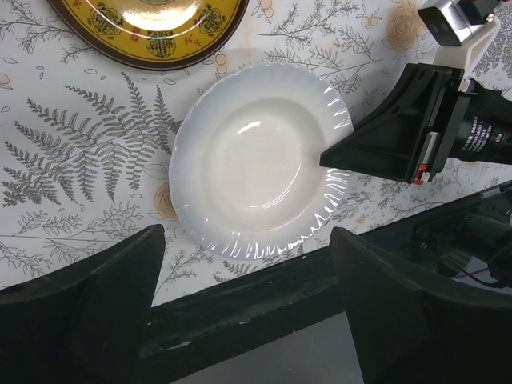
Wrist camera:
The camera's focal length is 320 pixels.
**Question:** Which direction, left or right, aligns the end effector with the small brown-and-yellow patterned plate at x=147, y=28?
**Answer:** left

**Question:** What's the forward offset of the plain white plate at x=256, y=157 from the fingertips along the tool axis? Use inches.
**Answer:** 5.6

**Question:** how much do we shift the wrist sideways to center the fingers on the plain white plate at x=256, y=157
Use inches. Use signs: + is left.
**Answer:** -0.3

